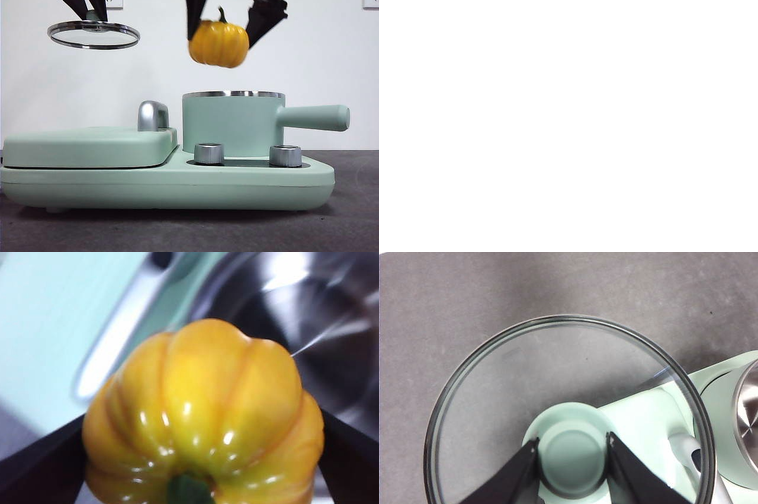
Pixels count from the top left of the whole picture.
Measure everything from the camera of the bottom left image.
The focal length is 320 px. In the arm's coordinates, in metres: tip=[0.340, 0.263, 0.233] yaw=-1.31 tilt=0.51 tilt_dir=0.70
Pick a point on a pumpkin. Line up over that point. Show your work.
Pumpkin: pixel (204, 418)
Going straight down, the gripper lands at: (205, 418)
Gap right in the picture ≈ 0.009 m
Gap up in the picture ≈ 0.007 m
Picture right, in the arm's axes = (cos(yaw), sin(yaw)) = (cos(-1.31), sin(-1.31)) = (0.258, -0.966)
Picture up, in the arm's axes = (-sin(yaw), cos(yaw)) = (0.966, 0.258)
Move = gap right * picture right + gap up * picture up = 0.009 * (0.258, -0.966) + 0.007 * (0.966, 0.258) = (0.009, -0.007) m
Goal = tip + move = (0.340, 0.263) + (0.009, -0.007) = (0.349, 0.256) m
Distance to move = sqrt(0.009^2 + (-0.007)^2) = 0.011 m
Lined up before moving (within 0.02 m)? 0.011 < 0.02, so yes
